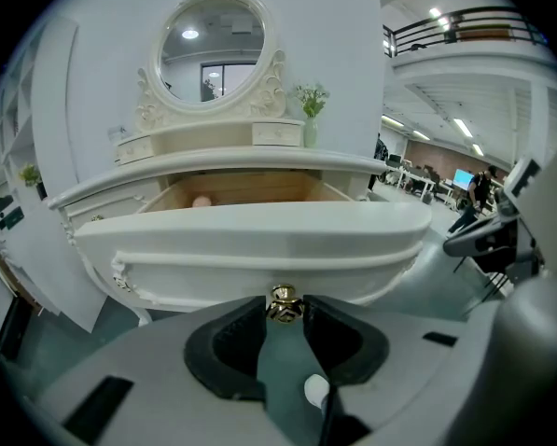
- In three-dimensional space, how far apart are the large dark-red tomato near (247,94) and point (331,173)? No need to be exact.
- I can't see the large dark-red tomato here.
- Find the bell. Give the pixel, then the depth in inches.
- I can't answer that: there isn't a bell in the photo.
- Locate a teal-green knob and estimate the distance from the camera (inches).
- I can't find the teal-green knob in this picture.
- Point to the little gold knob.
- (284,309)
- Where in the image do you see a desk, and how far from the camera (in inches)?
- (226,160), 8 inches
